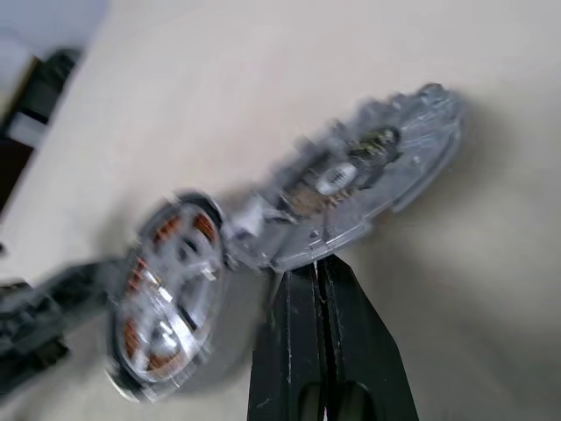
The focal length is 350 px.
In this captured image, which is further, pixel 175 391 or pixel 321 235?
pixel 175 391

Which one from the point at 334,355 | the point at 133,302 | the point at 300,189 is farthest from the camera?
the point at 133,302

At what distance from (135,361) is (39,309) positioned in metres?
0.089

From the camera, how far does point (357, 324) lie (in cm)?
6.8

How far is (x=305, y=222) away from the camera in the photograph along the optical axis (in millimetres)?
100

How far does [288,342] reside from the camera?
64 millimetres

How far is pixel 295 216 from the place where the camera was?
0.107 metres

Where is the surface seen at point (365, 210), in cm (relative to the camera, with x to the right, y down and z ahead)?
(2.3, 0.0, 8.9)

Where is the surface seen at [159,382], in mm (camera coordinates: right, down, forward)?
(-44, 64, 128)

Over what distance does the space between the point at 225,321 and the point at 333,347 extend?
0.227 feet

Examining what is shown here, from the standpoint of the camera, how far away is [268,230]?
108mm

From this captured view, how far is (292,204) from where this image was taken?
11.2 cm

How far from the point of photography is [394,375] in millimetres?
61

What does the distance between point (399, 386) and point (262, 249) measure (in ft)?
0.174

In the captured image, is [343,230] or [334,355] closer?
[334,355]

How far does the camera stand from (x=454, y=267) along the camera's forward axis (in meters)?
0.110

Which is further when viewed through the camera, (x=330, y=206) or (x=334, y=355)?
(x=330, y=206)

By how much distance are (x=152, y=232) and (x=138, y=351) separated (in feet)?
0.178

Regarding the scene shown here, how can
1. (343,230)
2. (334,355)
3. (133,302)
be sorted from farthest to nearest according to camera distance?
(133,302) → (343,230) → (334,355)

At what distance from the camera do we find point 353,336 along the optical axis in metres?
0.066

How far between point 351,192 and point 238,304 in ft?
0.199

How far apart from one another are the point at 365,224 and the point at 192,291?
0.076 metres

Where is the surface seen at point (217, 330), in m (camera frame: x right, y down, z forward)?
(-0.021, 0.043, 0.124)
